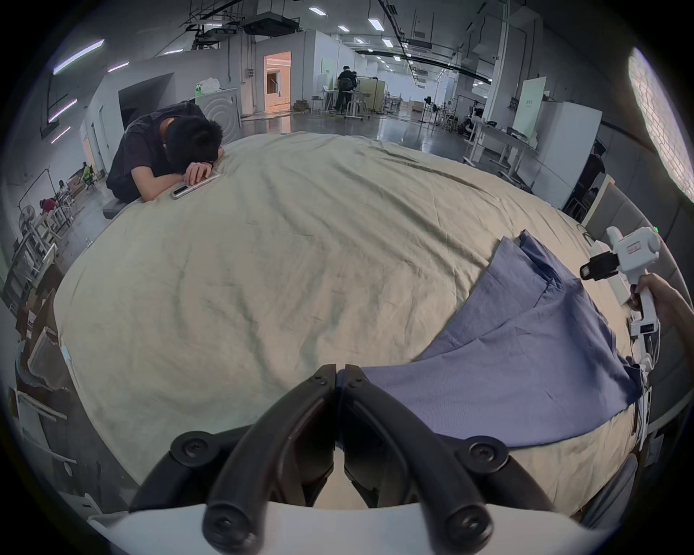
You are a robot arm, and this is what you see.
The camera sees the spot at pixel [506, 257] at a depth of 30.6 centimeters.
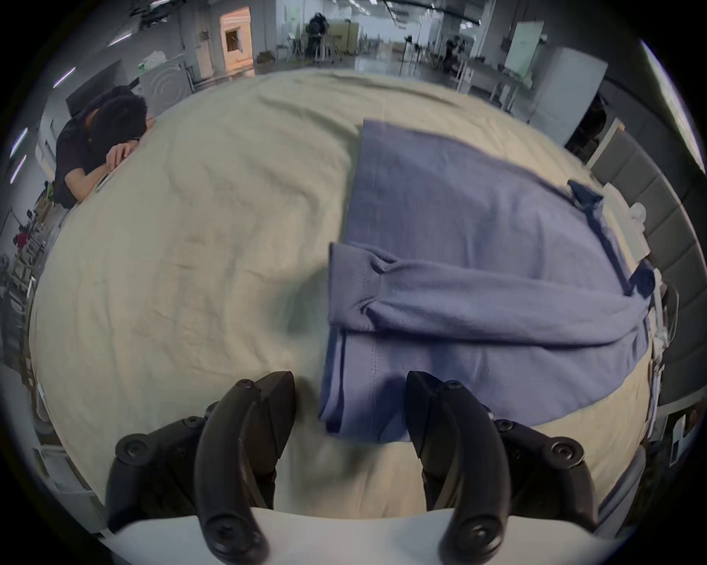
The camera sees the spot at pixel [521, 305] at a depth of 15.1 centimeters.
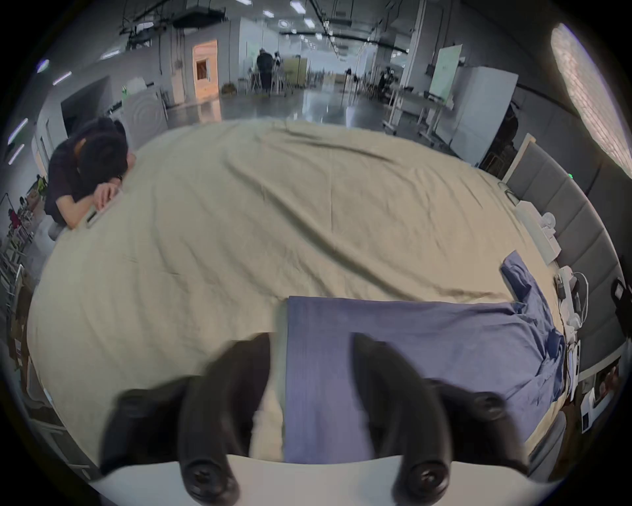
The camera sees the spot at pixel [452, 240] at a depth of 29.7 centimeters.
